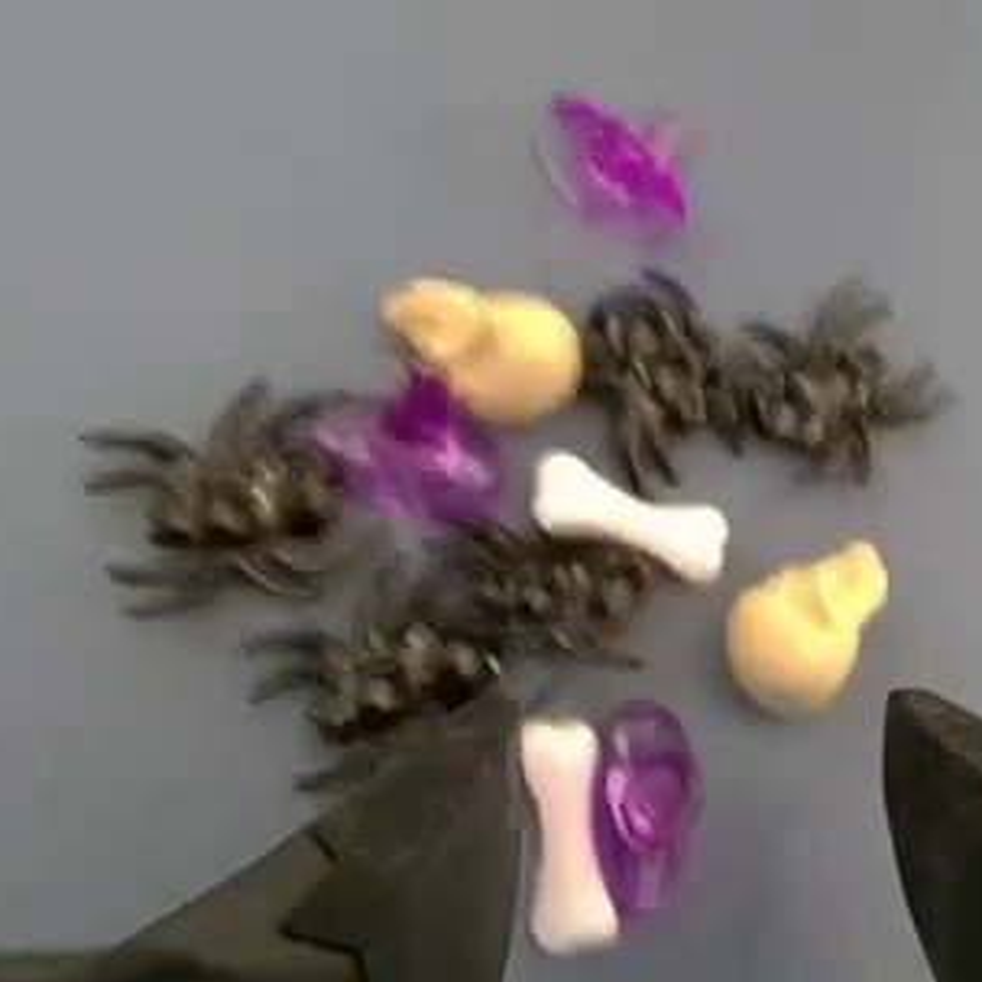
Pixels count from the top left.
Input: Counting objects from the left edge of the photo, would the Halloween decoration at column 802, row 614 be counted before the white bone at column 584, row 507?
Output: No
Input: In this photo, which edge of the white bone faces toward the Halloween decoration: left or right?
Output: Right
